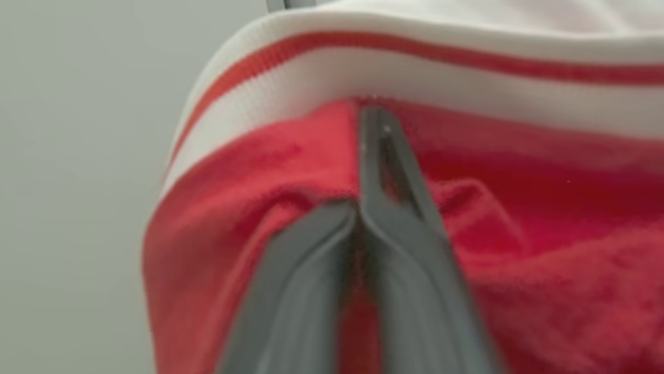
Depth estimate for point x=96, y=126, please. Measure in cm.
65.6 centimeters
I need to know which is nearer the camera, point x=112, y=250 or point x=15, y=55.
Point x=15, y=55
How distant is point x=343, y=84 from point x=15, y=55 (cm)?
59.4 centimeters
